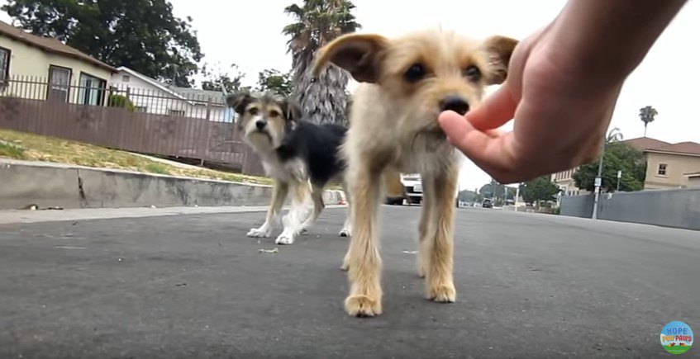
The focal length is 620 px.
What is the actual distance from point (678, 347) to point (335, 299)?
1792 mm

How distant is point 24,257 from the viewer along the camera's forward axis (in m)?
4.37

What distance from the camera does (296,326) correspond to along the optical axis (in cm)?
292

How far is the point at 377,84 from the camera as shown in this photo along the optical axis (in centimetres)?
333

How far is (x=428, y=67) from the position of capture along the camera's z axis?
292cm

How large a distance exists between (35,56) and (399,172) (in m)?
36.2

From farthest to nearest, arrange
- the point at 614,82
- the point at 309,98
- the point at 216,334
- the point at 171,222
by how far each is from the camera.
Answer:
the point at 309,98 → the point at 171,222 → the point at 216,334 → the point at 614,82

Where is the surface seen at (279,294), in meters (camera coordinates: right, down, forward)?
(-0.42, 0.68, 3.69)

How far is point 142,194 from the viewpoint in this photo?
400 inches

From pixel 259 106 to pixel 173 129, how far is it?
1862 centimetres

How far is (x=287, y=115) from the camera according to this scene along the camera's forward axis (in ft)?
27.0

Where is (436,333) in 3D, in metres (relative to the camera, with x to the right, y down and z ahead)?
(0.41, 0.73, 2.95)

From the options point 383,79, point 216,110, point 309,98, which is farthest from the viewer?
point 309,98

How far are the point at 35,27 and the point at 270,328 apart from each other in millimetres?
67402

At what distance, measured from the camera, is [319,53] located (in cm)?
282

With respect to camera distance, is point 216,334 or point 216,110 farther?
point 216,110

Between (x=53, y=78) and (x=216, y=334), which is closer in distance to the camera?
(x=216, y=334)

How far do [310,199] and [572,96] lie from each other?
21.9 ft

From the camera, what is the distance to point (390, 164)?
3.72 meters

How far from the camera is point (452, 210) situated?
13.0 feet

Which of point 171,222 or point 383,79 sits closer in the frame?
point 383,79

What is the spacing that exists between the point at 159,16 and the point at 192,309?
226 ft

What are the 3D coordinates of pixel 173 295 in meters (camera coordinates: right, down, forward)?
(-0.98, 0.65, 3.44)
